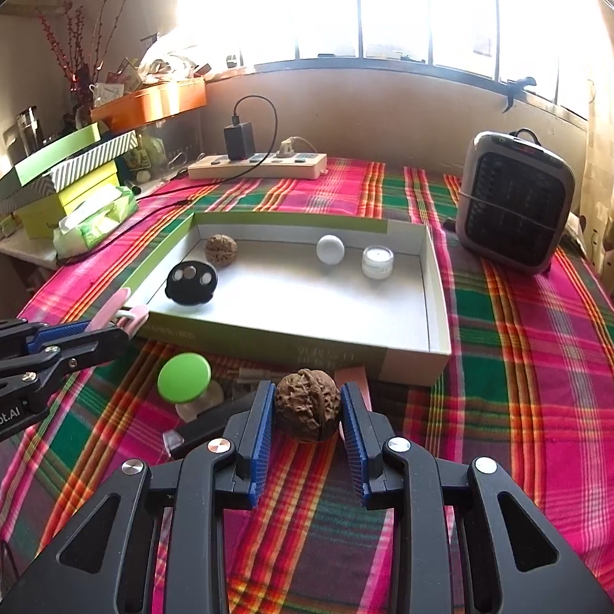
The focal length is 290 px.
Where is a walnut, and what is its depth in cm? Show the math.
Location: (308, 399)
Endpoints: (307, 369), (307, 442)
Size in the image = 442 − 369 = 73 px
True size ≈ 2.9 cm
Distance = focal length × true size ÷ size in the image = 290 × 2.9 ÷ 73 = 11.5 cm
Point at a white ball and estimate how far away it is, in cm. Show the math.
Location: (329, 246)
Endpoints: (330, 234), (330, 265)
Size in the image = 265 − 234 = 31 px
True size ≈ 2.6 cm
Distance = focal length × true size ÷ size in the image = 290 × 2.6 ÷ 31 = 24.3 cm
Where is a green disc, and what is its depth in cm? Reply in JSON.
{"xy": [184, 376], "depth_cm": 15.2}
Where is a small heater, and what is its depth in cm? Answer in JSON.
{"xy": [518, 188], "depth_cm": 19.4}
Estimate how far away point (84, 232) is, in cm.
30.3
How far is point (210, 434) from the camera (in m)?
0.131
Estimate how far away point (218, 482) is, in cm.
6.8
